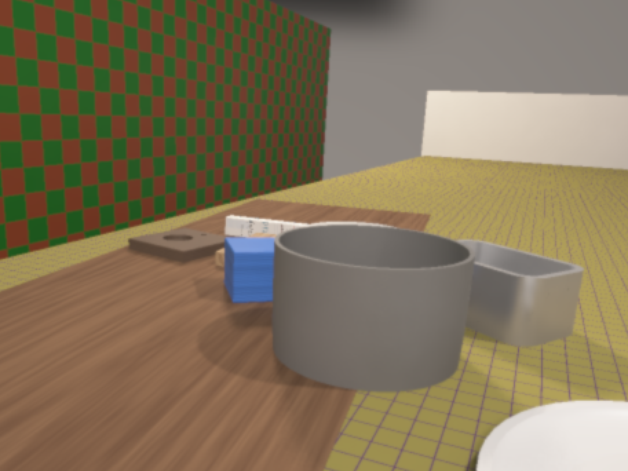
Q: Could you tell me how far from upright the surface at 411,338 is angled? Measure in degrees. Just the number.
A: 1
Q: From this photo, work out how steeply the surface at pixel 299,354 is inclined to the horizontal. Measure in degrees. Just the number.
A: 88
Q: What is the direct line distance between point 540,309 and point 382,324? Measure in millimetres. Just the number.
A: 109
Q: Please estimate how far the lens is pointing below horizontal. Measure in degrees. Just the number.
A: 12
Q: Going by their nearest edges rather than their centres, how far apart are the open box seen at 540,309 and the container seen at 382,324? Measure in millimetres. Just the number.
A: 25
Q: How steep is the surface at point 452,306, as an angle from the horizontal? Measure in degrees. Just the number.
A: 89
